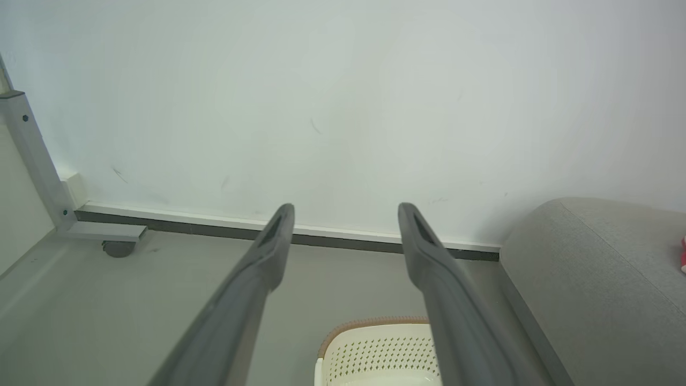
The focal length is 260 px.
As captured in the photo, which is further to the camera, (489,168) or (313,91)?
(489,168)

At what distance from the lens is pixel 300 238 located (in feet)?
2.498

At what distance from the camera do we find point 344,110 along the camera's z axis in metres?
0.580

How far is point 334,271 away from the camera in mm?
720

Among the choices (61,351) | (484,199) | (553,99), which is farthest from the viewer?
(484,199)

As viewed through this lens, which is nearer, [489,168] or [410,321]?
[410,321]

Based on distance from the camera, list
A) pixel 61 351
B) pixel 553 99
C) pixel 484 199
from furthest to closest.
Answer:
pixel 484 199, pixel 553 99, pixel 61 351

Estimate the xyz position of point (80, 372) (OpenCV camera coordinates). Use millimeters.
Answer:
(-470, 300, 426)

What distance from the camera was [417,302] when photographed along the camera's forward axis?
2.247 ft

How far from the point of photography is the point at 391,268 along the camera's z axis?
764 millimetres

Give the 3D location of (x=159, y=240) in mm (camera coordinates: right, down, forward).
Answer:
(-496, 99, 688)

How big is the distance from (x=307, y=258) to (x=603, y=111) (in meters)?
0.848

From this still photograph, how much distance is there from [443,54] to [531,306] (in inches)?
23.37

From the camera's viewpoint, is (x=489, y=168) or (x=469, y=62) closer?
(x=469, y=62)

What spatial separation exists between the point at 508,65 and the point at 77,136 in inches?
38.75

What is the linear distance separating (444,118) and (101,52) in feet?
2.405

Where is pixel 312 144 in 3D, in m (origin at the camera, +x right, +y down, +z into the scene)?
(-0.074, -0.143, 0.617)

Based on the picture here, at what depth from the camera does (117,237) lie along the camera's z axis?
1.951ft

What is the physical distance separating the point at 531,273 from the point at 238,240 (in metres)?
0.758

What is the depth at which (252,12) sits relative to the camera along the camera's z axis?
0.474 metres

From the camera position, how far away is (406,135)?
0.619 meters

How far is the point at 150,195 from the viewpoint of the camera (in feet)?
2.167

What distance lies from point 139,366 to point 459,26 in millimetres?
895
